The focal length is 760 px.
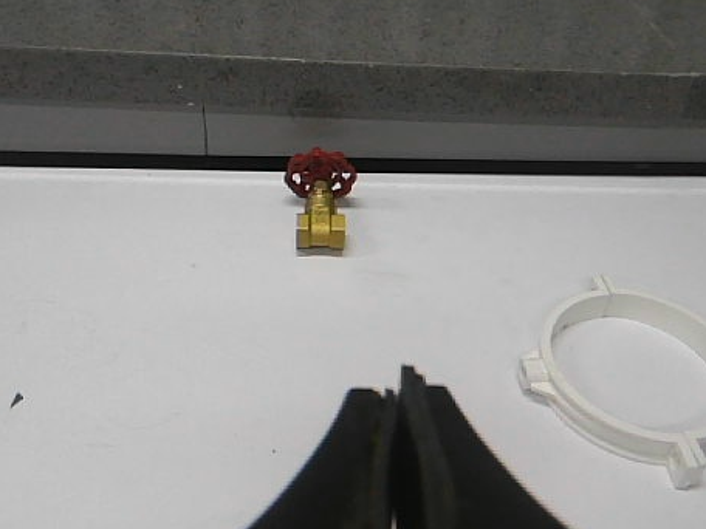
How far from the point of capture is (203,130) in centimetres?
59.6

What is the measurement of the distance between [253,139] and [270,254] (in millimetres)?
119

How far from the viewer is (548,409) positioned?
0.434 meters

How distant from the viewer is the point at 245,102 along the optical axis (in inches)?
22.39

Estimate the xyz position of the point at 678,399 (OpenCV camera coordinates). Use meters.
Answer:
(0.193, 0.080, 0.443)

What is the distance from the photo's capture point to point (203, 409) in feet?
1.391

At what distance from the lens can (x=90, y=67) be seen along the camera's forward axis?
1.784 ft

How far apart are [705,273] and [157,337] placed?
0.378 m

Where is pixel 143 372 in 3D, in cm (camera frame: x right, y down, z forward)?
(-12.0, 6.1, 44.3)

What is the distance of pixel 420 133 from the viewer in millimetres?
608

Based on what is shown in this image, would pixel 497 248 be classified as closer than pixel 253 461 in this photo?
No

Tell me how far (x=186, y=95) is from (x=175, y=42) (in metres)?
0.038

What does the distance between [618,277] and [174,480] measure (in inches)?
12.80

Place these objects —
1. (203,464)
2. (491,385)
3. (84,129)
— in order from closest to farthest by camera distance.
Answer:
(203,464) < (491,385) < (84,129)

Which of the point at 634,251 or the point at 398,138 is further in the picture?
the point at 398,138

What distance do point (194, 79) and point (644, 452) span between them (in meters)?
0.388

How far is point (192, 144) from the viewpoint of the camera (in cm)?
60.4

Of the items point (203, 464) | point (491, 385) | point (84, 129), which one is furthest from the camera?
point (84, 129)

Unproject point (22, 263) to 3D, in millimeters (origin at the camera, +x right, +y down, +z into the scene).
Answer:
(-215, -1, 512)

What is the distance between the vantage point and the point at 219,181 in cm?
59.7

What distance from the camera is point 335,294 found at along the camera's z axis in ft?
1.647

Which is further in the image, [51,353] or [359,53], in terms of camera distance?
[359,53]
